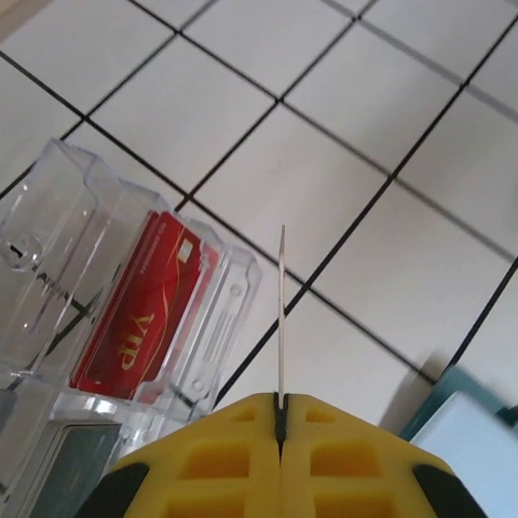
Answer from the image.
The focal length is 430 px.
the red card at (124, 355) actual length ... 3.5 inches
